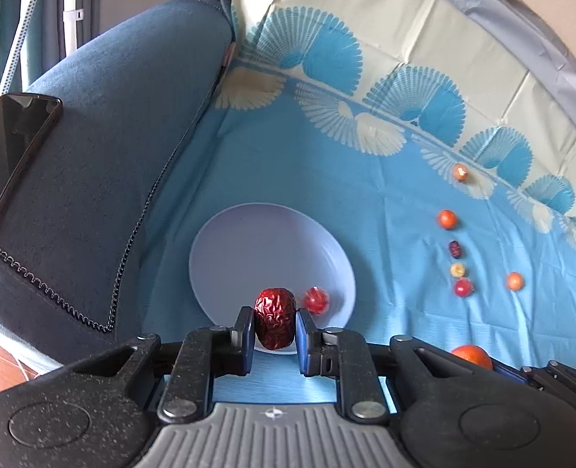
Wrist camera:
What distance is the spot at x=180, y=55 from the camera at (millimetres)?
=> 384 mm
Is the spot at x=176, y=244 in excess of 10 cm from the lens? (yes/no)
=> yes
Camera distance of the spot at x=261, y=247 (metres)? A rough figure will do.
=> 0.39 m
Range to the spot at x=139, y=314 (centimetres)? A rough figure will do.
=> 28 cm
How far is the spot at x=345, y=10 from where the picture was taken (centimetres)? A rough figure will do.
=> 53 cm
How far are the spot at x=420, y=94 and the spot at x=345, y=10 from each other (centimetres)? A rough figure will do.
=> 25 cm
